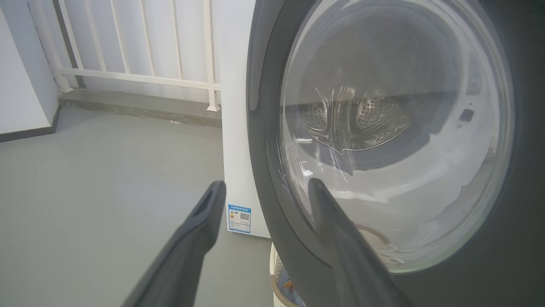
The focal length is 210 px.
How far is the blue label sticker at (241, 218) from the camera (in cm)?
64.0
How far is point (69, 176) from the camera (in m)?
0.773
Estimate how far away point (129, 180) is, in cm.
78.3
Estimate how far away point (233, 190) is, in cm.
56.4
